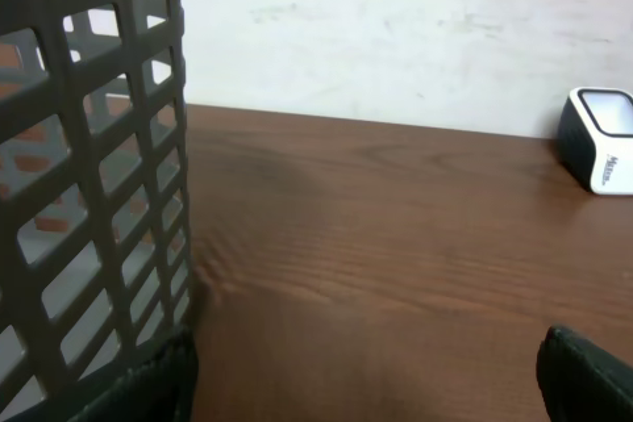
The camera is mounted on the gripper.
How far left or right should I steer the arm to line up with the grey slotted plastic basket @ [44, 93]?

left 8.1 cm

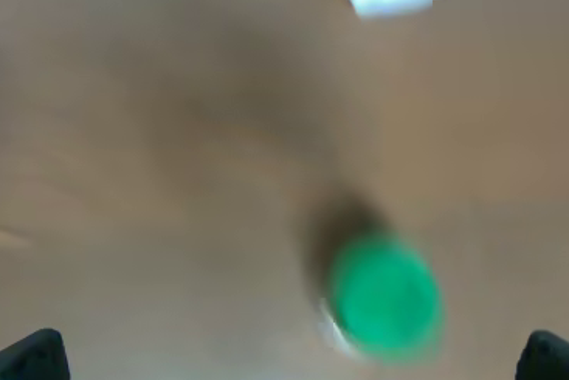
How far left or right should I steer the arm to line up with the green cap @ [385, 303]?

right 6.4 cm

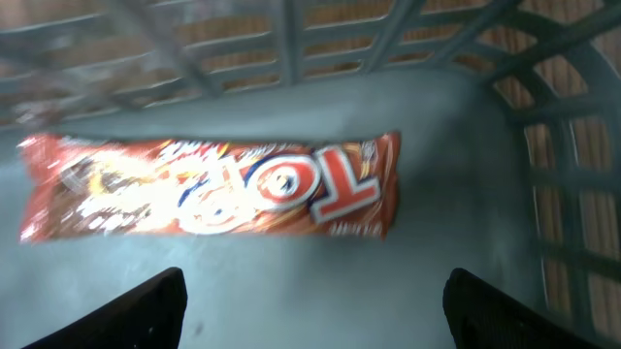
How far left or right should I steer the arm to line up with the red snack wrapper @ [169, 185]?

left 6.4 cm

